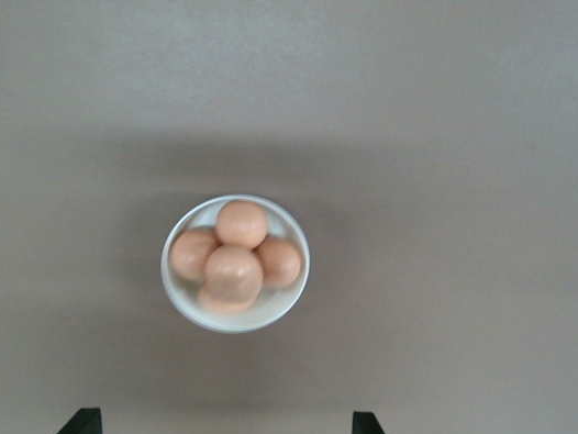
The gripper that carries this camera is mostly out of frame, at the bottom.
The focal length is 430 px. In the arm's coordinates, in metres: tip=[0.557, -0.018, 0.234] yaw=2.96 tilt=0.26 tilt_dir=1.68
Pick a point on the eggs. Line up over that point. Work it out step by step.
Eggs: pixel (233, 264)
Going straight down, the gripper lands at: (224, 260)
Error right in the picture ≈ 0.007 m
Error up in the picture ≈ -0.003 m
Picture right, in the arm's axes = (cos(yaw), sin(yaw)) = (cos(2.96), sin(2.96)) = (-0.984, 0.181)
Picture up, in the arm's axes = (-sin(yaw), cos(yaw)) = (-0.181, -0.984)
Move = error right × picture right + error up × picture up = 0.007 × (-0.984, 0.181) + (-0.003) × (-0.181, -0.984) = (-0.006, 0.004) m
New position = tip + move = (0.557, -0.018) + (-0.006, 0.004) = (0.551, -0.014) m
Distance to move = √((-0.006)² + 0.004²) = 0.007 m
Lined up before moving (within 0.02 m)? 0.007 < 0.02, so yes
